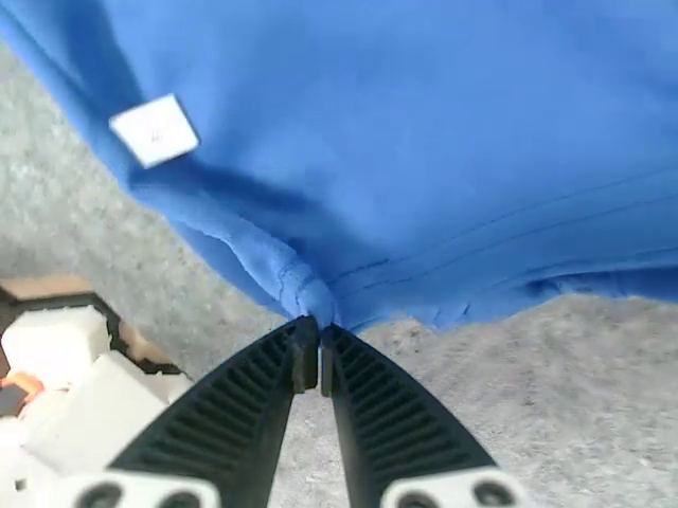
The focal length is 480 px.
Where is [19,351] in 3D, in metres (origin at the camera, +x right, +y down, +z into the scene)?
(-0.165, 0.049, 0.240)

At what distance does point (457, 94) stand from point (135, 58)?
9.2cm

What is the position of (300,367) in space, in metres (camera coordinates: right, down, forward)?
(-0.012, 0.028, 0.118)

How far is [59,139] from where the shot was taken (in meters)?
0.176

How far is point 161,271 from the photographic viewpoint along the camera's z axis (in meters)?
0.202

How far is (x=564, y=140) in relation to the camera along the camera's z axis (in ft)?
0.411

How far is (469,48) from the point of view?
0.118 m

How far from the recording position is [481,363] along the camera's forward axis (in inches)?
7.46

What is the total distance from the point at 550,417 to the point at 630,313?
6.2 cm

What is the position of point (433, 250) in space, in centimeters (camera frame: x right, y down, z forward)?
(2.6, -0.1, 15.0)

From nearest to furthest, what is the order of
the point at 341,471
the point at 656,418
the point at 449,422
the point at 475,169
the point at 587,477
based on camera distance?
1. the point at 449,422
2. the point at 475,169
3. the point at 656,418
4. the point at 587,477
5. the point at 341,471

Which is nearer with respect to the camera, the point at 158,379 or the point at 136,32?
the point at 136,32

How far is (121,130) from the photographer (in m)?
0.149

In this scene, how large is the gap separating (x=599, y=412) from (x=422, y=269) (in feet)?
0.331

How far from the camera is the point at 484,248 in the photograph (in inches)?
5.68

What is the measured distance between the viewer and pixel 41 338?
227mm

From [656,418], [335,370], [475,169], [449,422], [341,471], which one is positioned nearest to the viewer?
[449,422]

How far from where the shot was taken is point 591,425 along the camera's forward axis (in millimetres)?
194

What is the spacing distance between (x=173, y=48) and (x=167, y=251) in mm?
86

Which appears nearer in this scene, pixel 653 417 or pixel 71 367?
pixel 653 417

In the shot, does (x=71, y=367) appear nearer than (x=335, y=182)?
No

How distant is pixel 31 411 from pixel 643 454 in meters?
0.287

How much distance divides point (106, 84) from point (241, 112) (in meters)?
0.042
